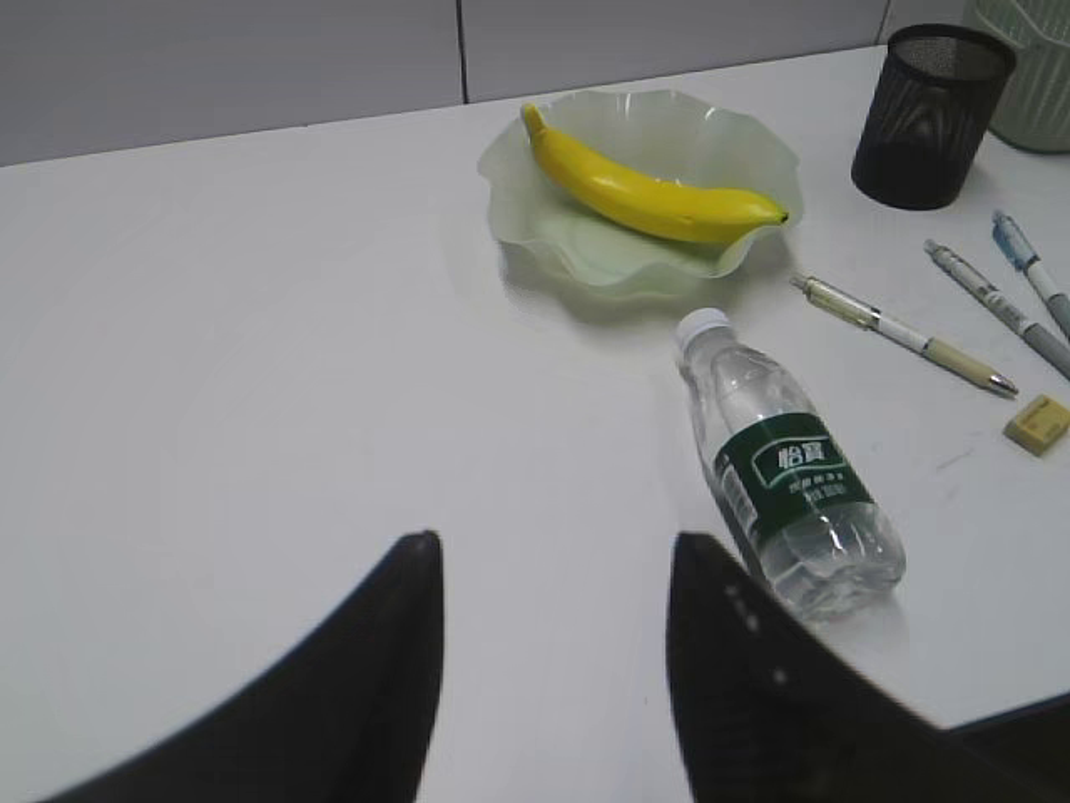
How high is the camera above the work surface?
Approximately 13.7 inches.
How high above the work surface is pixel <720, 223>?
Approximately 1.5 inches.
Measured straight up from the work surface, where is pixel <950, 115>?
Approximately 2.8 inches.
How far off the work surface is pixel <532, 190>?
Approximately 0.9 inches.
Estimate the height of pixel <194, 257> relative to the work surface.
Approximately 0.0 inches.
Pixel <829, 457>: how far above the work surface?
Approximately 2.1 inches.
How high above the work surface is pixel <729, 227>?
Approximately 1.4 inches.
